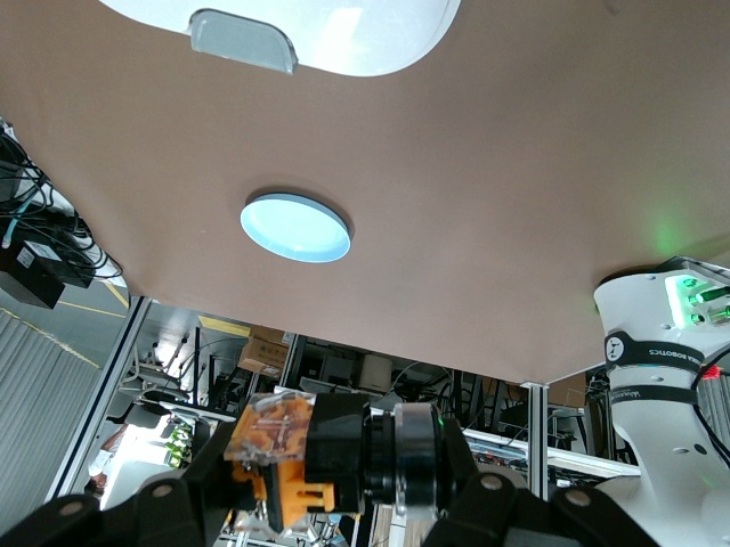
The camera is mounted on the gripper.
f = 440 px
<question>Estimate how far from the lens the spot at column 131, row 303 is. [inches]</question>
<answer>About 51.3in.</answer>
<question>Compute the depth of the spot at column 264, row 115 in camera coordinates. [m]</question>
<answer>About 0.532m.</answer>
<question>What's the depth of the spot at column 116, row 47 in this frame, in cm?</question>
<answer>About 48.0cm.</answer>
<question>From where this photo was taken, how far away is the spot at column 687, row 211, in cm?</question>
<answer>About 55.2cm.</answer>
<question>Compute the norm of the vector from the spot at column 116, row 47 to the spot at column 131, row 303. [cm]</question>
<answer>About 98.5cm.</answer>
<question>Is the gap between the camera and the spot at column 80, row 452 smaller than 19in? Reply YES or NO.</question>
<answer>NO.</answer>
